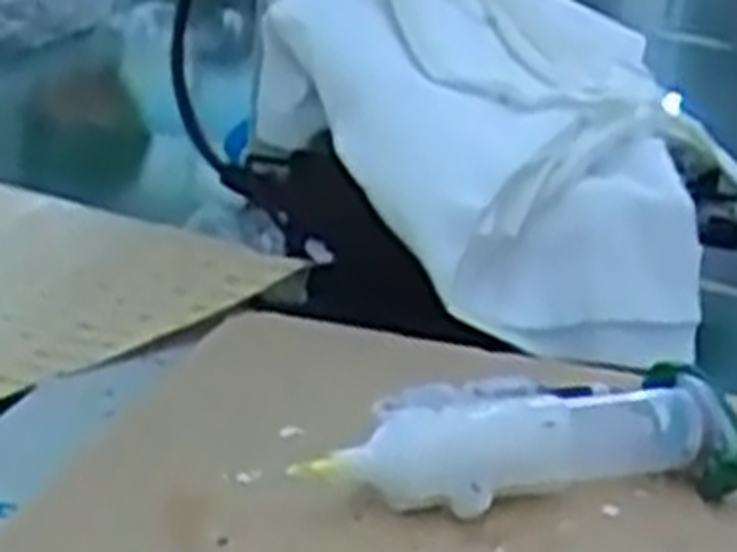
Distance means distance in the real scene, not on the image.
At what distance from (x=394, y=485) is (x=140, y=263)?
0.245 meters

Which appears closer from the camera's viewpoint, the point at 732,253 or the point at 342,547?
the point at 342,547

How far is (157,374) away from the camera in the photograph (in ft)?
1.730

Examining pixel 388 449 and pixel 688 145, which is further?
pixel 688 145

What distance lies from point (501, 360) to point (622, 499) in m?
0.117

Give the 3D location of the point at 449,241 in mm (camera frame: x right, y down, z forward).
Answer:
(31, -13, 562)

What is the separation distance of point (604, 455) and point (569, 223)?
0.526 feet

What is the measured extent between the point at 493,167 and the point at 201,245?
0.463 ft

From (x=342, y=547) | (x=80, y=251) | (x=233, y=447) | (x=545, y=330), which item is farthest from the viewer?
(x=80, y=251)

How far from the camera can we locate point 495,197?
1.855 feet

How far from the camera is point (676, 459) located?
1.499 ft

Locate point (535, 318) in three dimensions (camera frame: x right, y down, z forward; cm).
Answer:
(6.6, 1.7, 57.9)

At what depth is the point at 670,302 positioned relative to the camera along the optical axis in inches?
23.17

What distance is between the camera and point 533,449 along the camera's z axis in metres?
0.431

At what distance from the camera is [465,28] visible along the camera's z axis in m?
0.650

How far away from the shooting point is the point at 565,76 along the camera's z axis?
63.9 centimetres

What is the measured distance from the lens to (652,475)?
17.97 inches

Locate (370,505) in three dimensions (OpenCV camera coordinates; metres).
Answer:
(0.000, 0.066, 0.424)

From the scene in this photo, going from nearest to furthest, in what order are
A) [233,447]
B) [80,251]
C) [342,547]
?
[342,547] → [233,447] → [80,251]

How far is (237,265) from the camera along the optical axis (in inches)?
24.15

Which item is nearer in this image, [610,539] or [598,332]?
[610,539]

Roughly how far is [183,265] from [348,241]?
6.9cm

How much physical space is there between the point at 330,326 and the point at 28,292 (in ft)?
0.429
